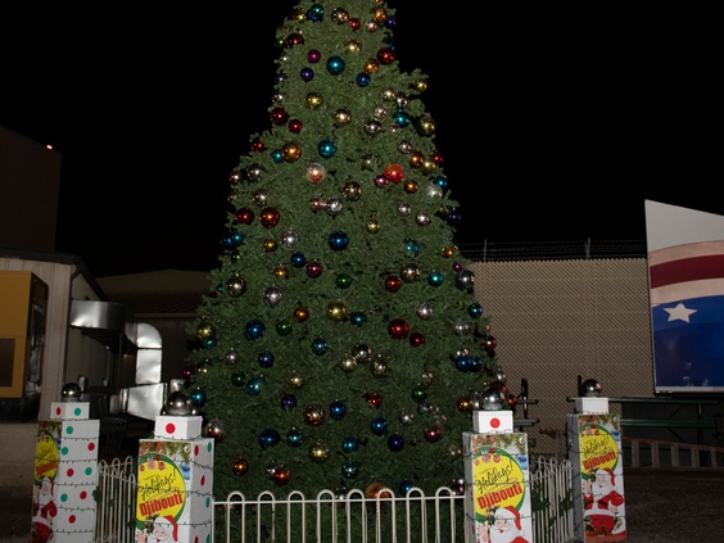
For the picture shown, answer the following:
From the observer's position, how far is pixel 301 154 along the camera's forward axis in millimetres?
7626

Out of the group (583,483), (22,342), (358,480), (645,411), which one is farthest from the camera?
(645,411)

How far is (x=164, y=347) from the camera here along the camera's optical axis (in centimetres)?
2701

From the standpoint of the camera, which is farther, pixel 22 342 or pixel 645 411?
pixel 645 411

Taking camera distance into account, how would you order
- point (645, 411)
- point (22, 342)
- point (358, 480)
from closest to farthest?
point (358, 480) → point (22, 342) → point (645, 411)

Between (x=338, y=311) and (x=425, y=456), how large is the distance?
146 centimetres

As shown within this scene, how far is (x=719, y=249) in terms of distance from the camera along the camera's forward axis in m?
14.7

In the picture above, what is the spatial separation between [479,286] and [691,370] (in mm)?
4031

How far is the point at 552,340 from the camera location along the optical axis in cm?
1595

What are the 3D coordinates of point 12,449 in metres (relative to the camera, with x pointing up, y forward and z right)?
(-2.57, 12.19, -5.06)

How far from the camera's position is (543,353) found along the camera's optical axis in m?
16.0

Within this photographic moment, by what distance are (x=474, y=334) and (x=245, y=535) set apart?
269cm

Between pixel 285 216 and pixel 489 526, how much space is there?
122 inches

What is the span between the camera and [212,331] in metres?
7.52

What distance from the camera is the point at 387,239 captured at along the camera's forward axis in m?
7.53

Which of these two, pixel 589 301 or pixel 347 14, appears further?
pixel 589 301

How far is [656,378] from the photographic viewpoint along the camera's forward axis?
14645 millimetres

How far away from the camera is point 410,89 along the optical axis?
8011 mm

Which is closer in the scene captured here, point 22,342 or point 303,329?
point 303,329

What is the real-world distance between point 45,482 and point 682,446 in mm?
11083

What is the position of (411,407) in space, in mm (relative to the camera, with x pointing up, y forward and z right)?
(-1161, 7311, 421)

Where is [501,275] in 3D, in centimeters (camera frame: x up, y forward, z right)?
(-6, 1619, 266)

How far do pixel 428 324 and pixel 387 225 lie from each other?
953 mm
